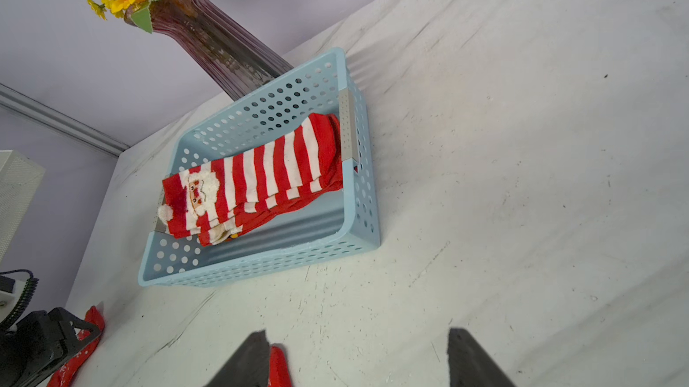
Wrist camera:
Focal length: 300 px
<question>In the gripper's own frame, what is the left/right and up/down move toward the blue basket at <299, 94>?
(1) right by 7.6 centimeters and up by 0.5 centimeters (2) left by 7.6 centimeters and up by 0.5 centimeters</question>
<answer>(2)</answer>
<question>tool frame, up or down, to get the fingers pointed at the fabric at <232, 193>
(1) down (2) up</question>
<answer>(1)</answer>
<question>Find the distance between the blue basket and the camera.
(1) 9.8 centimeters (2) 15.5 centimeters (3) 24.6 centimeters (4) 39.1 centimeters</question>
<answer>(4)</answer>
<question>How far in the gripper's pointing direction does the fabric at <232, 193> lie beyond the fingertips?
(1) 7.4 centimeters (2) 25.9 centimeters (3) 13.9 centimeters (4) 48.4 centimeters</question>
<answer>(2)</answer>
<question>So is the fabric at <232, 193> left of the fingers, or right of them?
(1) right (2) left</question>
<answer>(2)</answer>
